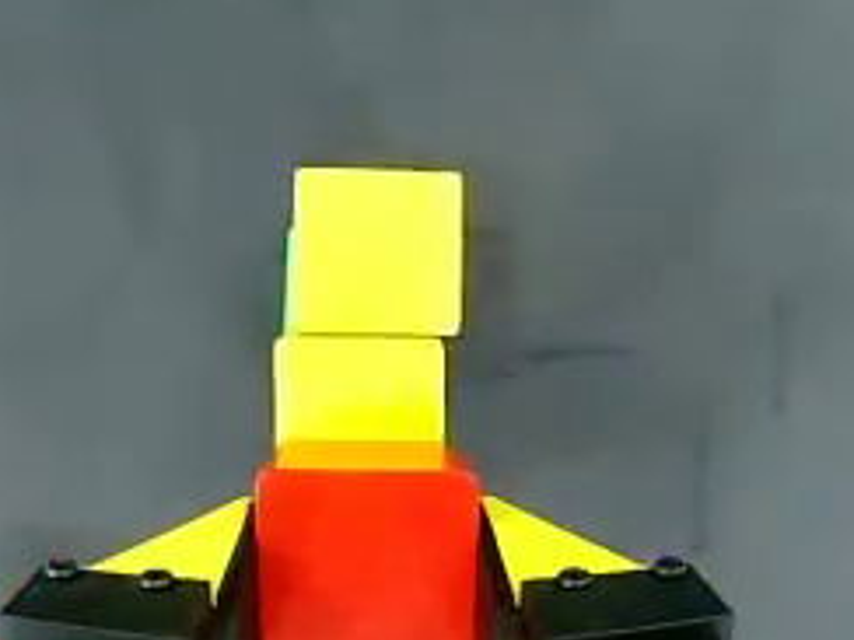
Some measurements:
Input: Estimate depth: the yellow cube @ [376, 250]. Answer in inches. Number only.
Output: 5.1
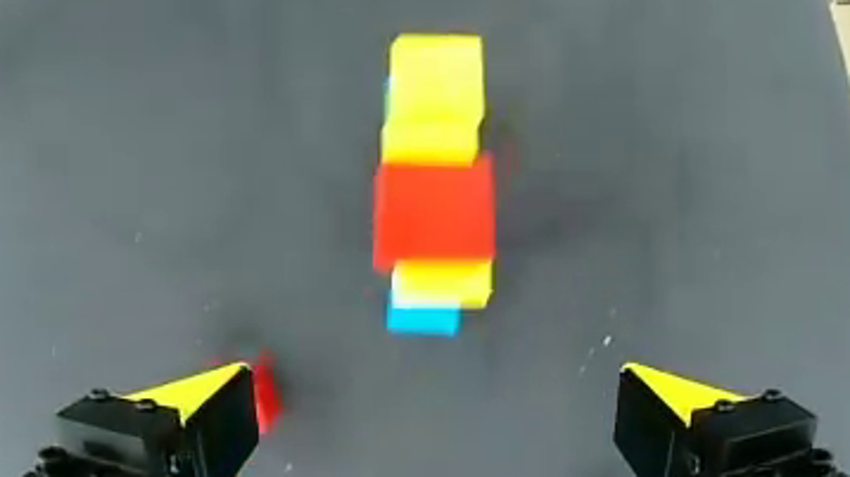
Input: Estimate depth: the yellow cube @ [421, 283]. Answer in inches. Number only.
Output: 6.2
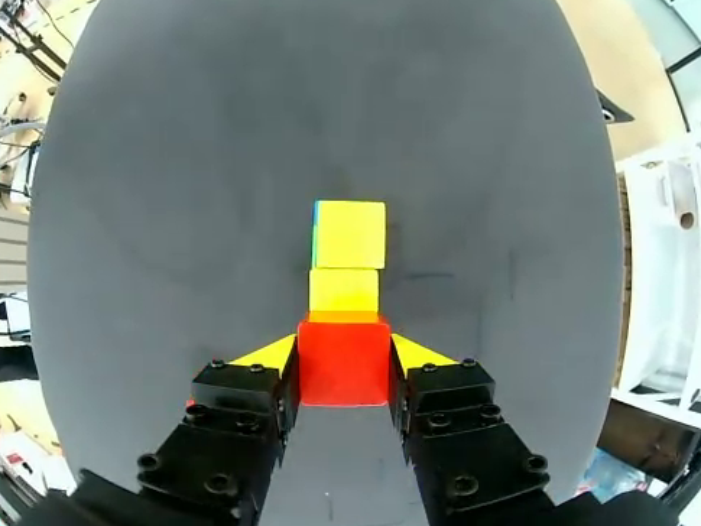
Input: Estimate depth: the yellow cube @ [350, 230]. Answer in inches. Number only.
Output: 5.2
